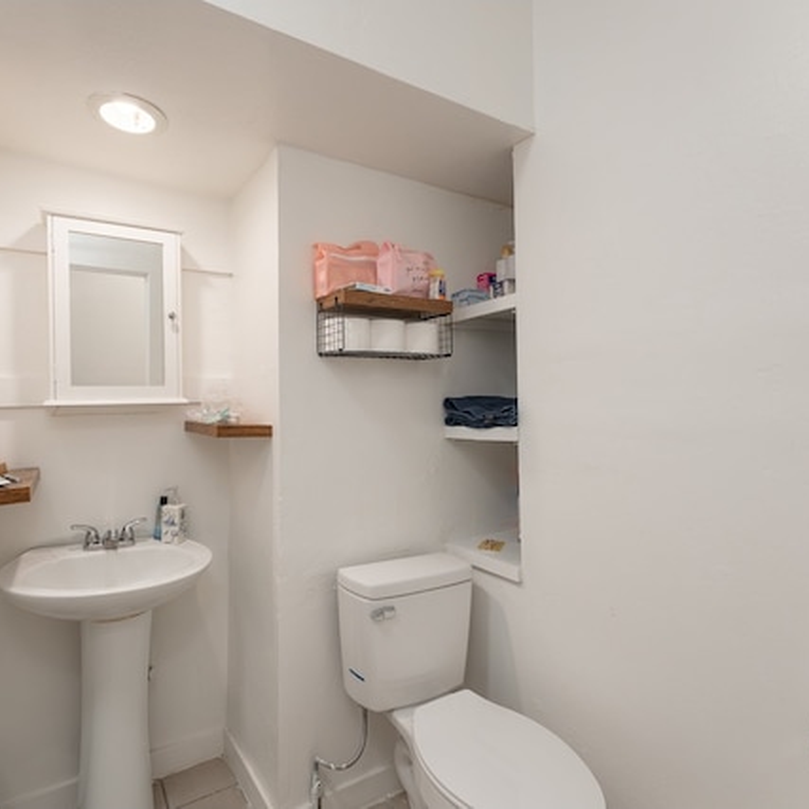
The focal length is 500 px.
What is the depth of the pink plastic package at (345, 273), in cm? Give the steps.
Edges: (312, 269), (377, 269)
Actual span ≈ 19.7 cm
Span in the image = 377 - 312 = 65 px
Distance = focal length · actual span / span in the image = 500 · 19.7 / 65 = 151.5 cm
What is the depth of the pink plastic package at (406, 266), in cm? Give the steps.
Edges: (376, 261), (431, 274)
Actual span ≈ 17.6 cm
Span in the image = √((431 - 376)² + (274 - 261)²) = 57 px
Distance = focal length · actual span / span in the image = 500 · 17.6 / 57 = 154.4 cm
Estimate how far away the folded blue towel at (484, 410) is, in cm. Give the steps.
Edges: (443, 412), (517, 412)
Actual span ≈ 25.2 cm
Span in the image = 517 - 443 = 74 px
Distance = focal length · actual span / span in the image = 500 · 25.2 / 74 = 170.3 cm
